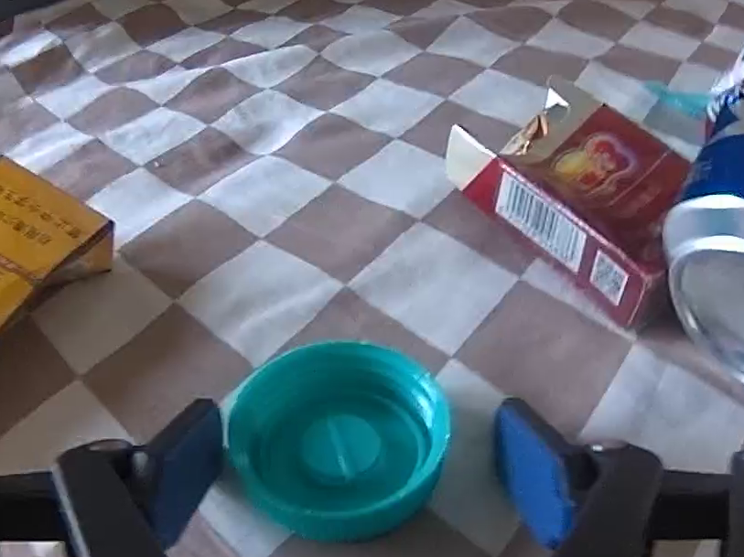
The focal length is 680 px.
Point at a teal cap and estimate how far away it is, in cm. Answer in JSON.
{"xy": [338, 433], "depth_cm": 14.9}
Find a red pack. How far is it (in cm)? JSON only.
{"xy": [581, 180], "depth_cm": 19.6}
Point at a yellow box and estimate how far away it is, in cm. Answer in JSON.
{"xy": [12, 238], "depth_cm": 19.0}
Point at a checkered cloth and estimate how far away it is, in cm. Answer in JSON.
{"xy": [256, 101], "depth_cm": 30.9}
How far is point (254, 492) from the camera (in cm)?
13.6
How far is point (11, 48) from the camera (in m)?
0.38
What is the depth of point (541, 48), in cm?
33.0
